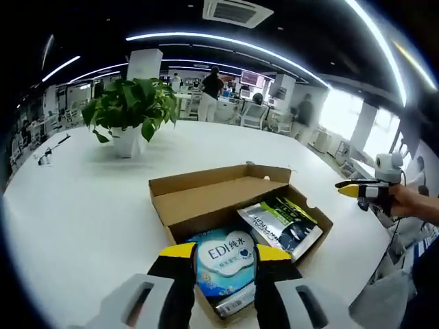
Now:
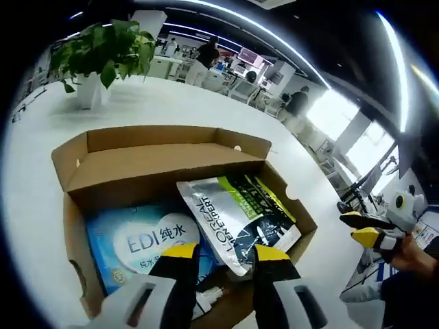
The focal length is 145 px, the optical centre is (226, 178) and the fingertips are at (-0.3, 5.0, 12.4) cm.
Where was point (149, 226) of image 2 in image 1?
[221, 241]
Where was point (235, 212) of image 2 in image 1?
[276, 223]
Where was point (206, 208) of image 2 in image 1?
[258, 222]
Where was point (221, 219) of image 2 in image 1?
[268, 228]
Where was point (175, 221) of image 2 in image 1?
[237, 236]
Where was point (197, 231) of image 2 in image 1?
[251, 240]
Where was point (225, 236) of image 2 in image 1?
[272, 237]
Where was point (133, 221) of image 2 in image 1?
[210, 239]
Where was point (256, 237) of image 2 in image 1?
[291, 236]
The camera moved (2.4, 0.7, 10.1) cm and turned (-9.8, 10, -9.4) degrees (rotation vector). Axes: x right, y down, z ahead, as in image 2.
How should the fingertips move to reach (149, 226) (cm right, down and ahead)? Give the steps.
Same point in image 1: (221, 241)
Lens distortion: too large to triangulate
Depth by eye ≈ 14.3 cm
Right of the camera ≈ -8.8 cm
Down from the camera ≈ 5.5 cm
Offset = (right, down, depth) − fingertips = (-8.8, 5.5, 14.3) − (-0.3, 5.0, 12.4) = (-8.5, 0.5, 1.9) cm
Would the fingertips close on that exact spot? no
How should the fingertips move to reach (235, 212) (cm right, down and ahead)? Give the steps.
Same point in image 1: (276, 223)
Lens distortion: too large to triangulate
Depth by eye ≈ 16.4 cm
Right of the camera ≈ 1.1 cm
Down from the camera ≈ 4.0 cm
Offset = (right, down, depth) − fingertips = (1.1, 4.0, 16.4) − (-0.3, 5.0, 12.4) = (1.4, -1.0, 4.0) cm
Would the fingertips close on that exact spot? no
